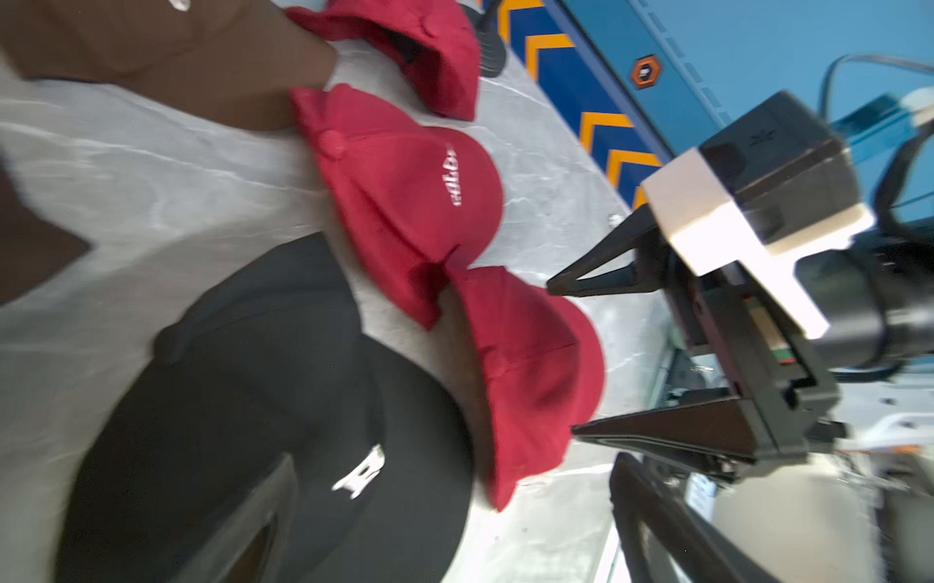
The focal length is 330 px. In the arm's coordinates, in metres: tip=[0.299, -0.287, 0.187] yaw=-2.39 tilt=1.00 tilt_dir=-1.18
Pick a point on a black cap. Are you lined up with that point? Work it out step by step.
Black cap: at (267, 389)
Where the gripper would land if it went straight down: (364, 460)
Gap right in the image ≈ -0.053 m
Gap up in the image ≈ 0.027 m
Image right, in the arm's axes = (cos(yaw), sin(yaw)) = (cos(-2.39), sin(-2.39)) = (-0.731, -0.683)
Image up, in the arm's axes = (-sin(yaw), cos(yaw)) = (0.683, -0.731)
Move = gap right × image right + gap up × image up = -0.053 × (-0.731, -0.683) + 0.027 × (0.683, -0.731) = (0.057, 0.016) m
Target = tip + move = (0.299, -0.287) + (0.057, 0.016) = (0.356, -0.271) m
Distance to move = √(0.057² + 0.016²) = 0.059 m
Lined up (within 0.02 m)? 0.059 ≥ 0.02, so no
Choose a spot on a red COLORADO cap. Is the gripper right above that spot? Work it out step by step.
Red COLORADO cap: at (423, 31)
Where the gripper would land if it went straight down: (364, 460)
Gap right in the image ≈ 0.005 m
Gap up in the image ≈ 0.313 m
Image right, in the arm's axes = (cos(yaw), sin(yaw)) = (cos(-2.39), sin(-2.39)) = (-0.731, -0.683)
Image up, in the arm's axes = (-sin(yaw), cos(yaw)) = (0.683, -0.731)
Move = gap right × image right + gap up × image up = 0.005 × (-0.731, -0.683) + 0.313 × (0.683, -0.731) = (0.210, -0.232) m
Target = tip + move = (0.299, -0.287) + (0.210, -0.232) = (0.509, -0.519) m
Distance to move = √(0.210² + (-0.232)²) = 0.313 m
Lined up (within 0.02 m)? 0.313 ≥ 0.02, so no
